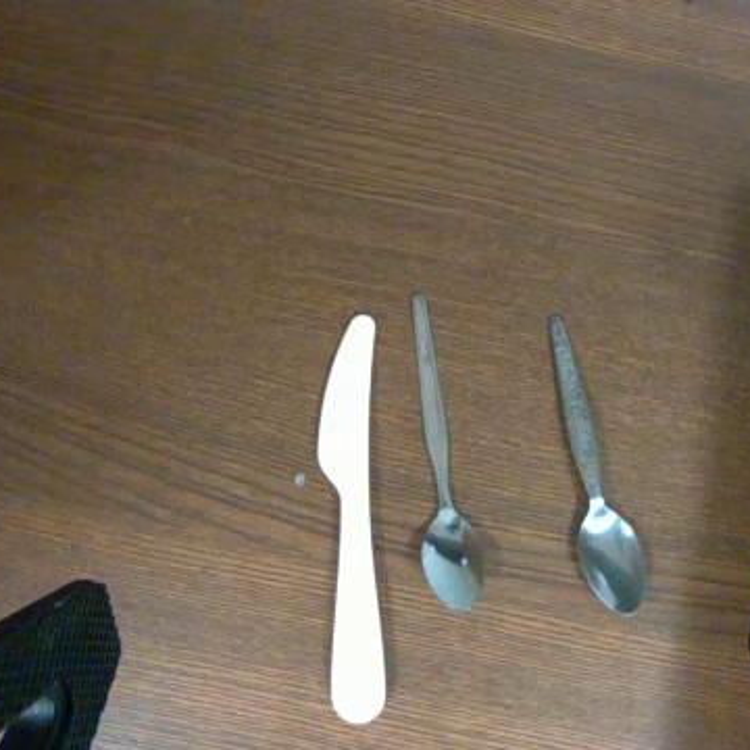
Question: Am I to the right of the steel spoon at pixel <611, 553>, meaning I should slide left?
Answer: No

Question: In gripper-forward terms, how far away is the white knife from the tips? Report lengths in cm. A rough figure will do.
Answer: 19

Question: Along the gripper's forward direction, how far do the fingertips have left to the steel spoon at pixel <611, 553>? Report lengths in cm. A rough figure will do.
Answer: 16

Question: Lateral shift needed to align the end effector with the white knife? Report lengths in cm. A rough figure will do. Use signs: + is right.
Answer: -4

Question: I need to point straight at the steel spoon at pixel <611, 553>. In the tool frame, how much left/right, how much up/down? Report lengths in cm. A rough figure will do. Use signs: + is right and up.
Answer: 8, -13

